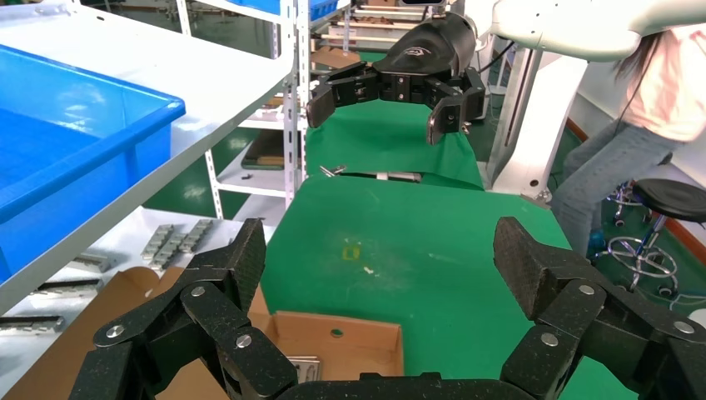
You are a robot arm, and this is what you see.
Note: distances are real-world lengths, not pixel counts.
est. distance pixel [67, 107] to pixel [223, 279]:
15.7in
viewer distance to pixel [606, 45]:
19.7in
Euclidean pixel [574, 137]–pixel [591, 102]:
12.5in
camera proximity pixel [479, 97] vs pixel [124, 306]:
pixel [479, 97]
pixel [223, 279] distance from viewpoint:
4.5in
depth offset pixel [574, 137] relative to pixel [67, 107]:
112.0in
